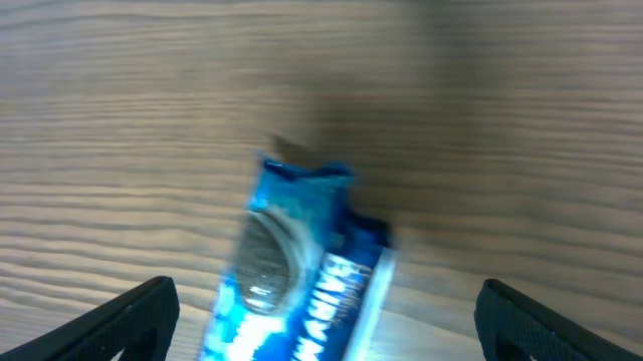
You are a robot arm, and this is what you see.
Please report the left/right offset of the bright blue plastic biscuit wrapper from the gripper. Answer in inches. Answer in JSON. Use signs: + is left.
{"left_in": 0.3}

What's the distance from my viewpoint to the bright blue plastic biscuit wrapper? Answer in inches. Answer in JSON.
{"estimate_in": 6.0}

